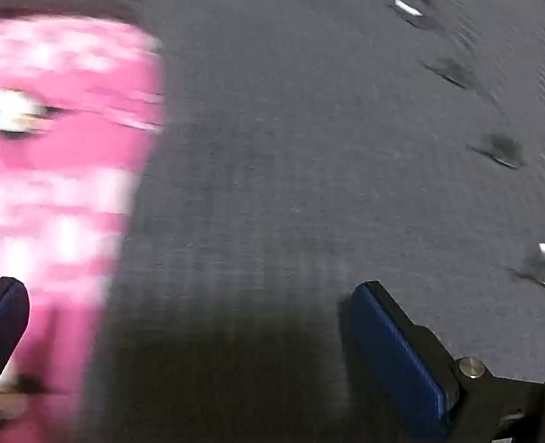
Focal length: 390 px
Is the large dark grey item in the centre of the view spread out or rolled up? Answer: The large dark grey item is spread out.
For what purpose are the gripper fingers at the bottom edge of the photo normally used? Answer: They are normally used for grasping and holding objects.
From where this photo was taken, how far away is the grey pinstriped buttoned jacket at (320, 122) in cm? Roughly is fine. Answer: 19 centimetres
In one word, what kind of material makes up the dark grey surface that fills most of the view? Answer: Fabric
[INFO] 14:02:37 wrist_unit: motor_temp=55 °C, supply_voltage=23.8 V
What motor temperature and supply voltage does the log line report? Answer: The log line reports a motor temperature of 55 °C and a supply voltage of 23.8 V.
